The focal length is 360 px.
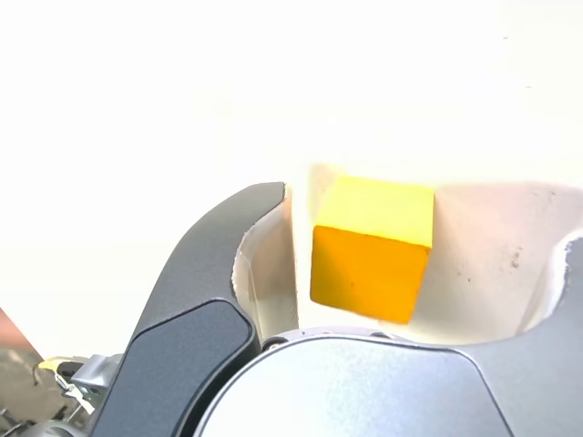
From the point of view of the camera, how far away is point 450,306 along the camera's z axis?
0.174 meters

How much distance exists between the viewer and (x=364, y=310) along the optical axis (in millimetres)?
140

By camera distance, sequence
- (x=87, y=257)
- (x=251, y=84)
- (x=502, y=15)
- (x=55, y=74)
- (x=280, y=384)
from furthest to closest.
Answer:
(x=87, y=257), (x=55, y=74), (x=251, y=84), (x=502, y=15), (x=280, y=384)

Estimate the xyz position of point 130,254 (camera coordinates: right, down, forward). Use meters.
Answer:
(-0.109, 0.024, 0.244)

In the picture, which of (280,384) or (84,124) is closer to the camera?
(280,384)

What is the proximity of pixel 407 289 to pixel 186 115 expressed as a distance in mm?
125

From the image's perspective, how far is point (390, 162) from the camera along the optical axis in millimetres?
146

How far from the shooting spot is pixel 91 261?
26.6 cm

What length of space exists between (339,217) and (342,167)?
33 millimetres

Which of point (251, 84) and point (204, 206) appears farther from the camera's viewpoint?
point (204, 206)

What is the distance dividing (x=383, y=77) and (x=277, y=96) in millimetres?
43

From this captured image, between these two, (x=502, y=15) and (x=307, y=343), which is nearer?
(x=307, y=343)

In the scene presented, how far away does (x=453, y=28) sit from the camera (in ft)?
0.377

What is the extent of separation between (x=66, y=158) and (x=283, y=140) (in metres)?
0.144

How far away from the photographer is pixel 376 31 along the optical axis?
123 millimetres

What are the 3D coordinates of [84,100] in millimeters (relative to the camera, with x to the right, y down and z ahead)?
(-107, -62, 185)

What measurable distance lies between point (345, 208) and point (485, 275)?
76 mm

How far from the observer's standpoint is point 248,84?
0.490 ft

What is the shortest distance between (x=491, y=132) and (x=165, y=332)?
0.125 m

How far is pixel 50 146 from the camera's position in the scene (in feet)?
0.698

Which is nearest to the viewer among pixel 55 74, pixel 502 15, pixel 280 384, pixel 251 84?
pixel 280 384

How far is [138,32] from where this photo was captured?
0.154 m

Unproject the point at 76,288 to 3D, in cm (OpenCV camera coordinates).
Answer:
(-17.8, 5.8, 29.5)
